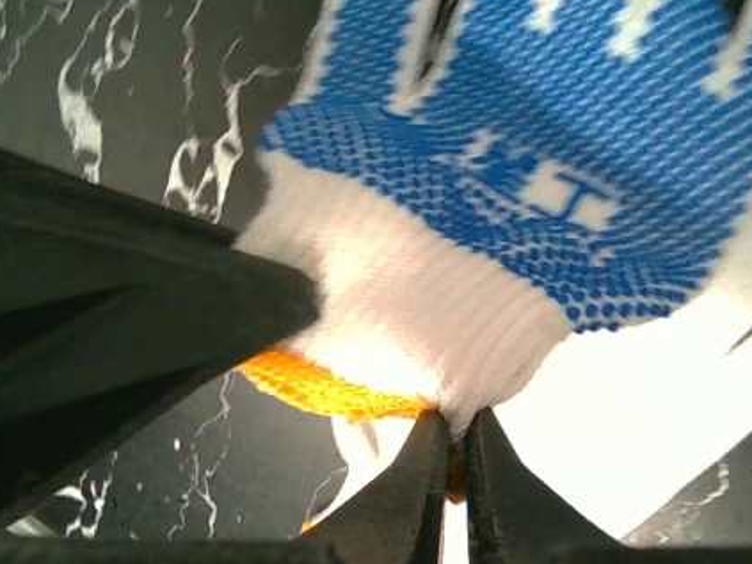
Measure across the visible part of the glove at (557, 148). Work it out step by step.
True size ≈ 13.2 cm
Endpoints: (313, 44), (735, 225)
Apparent size = sqrt((735 - 313)^2 + (225 - 44)^2) = 459 px
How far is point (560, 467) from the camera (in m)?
0.235
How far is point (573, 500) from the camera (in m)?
0.238
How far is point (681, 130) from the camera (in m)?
0.187
